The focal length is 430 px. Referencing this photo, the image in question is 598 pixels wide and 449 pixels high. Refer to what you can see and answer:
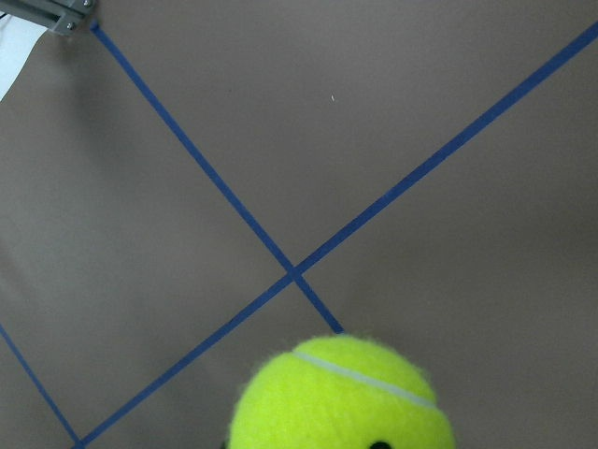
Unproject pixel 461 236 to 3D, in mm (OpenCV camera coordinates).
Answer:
(143, 12, 382)

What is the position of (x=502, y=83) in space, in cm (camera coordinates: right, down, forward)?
(16.9, -11.6, 35.8)

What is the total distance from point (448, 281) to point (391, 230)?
0.068 metres

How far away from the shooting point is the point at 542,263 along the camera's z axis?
1.194 ft

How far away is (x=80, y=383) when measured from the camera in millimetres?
550

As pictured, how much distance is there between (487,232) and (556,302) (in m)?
0.081

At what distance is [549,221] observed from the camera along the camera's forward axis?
0.359 m

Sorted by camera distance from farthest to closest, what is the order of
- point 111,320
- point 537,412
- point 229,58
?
point 111,320, point 229,58, point 537,412

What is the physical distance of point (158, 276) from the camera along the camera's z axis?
0.492m

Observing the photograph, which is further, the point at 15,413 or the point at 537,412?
the point at 15,413

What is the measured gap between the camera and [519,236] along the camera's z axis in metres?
0.367

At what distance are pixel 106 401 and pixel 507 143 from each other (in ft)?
1.766

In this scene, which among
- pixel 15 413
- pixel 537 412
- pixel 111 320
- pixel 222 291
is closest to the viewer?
pixel 537 412

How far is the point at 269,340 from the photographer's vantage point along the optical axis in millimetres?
456

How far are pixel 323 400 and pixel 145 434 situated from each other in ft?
1.600

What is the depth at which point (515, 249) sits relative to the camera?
0.369 m

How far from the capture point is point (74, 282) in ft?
1.749

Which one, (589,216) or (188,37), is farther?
(188,37)

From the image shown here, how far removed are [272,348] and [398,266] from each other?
0.161 m

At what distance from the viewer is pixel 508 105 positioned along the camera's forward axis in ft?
1.177

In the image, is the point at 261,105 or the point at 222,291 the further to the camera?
the point at 222,291

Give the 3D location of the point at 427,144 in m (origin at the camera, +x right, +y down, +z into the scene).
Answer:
(0.114, -0.070, 0.382)

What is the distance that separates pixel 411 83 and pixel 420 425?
12.46 inches
